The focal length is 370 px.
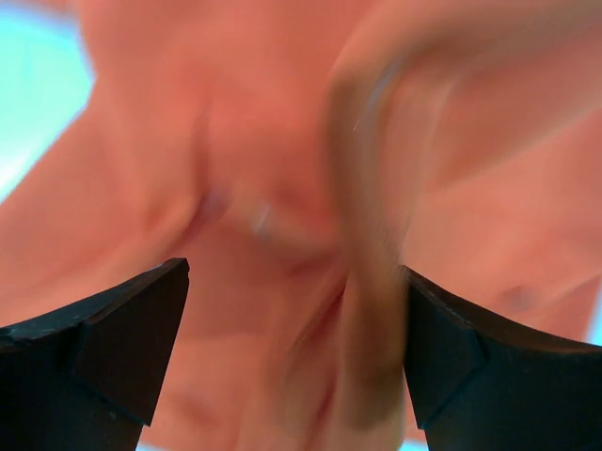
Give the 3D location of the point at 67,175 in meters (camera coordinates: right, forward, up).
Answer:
(-0.121, 0.189, 0.028)

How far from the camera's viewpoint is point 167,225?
0.19 meters

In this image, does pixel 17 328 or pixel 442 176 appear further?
pixel 442 176

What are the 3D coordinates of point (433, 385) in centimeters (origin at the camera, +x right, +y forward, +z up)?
(3.5, 9.8, -4.2)

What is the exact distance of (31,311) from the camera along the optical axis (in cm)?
18.8

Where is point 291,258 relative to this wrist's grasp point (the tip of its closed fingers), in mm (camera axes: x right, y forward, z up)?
(1, 49, 1)

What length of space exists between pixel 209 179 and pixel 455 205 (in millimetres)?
131

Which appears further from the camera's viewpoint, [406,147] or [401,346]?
[406,147]

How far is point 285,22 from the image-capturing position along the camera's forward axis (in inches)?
7.68

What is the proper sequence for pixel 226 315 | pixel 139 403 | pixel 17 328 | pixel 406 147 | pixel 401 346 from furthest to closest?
pixel 226 315, pixel 406 147, pixel 401 346, pixel 139 403, pixel 17 328

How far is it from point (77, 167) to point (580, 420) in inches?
8.48

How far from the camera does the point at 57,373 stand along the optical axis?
0.07 m

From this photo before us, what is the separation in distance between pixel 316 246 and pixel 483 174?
9.7cm

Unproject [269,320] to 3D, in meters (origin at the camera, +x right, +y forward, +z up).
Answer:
(-0.017, 0.205, -0.051)

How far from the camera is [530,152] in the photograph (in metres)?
0.20

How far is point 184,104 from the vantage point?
0.634 ft

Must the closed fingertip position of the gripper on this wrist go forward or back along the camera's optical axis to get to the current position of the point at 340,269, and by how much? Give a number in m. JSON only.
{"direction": "forward", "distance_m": 0.044}

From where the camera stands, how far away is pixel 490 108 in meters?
0.19

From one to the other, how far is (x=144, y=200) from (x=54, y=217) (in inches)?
1.87

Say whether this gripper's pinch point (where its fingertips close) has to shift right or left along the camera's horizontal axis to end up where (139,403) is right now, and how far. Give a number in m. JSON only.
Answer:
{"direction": "left", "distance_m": 0.041}

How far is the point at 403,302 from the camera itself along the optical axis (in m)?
0.12

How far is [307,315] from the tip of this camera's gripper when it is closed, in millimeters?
55

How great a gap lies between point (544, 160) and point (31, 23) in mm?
276

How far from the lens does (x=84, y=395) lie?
0.08 metres

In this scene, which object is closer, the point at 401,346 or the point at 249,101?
the point at 401,346

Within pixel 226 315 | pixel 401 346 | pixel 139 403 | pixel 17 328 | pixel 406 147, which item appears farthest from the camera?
pixel 226 315

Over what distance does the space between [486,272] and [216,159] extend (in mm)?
154
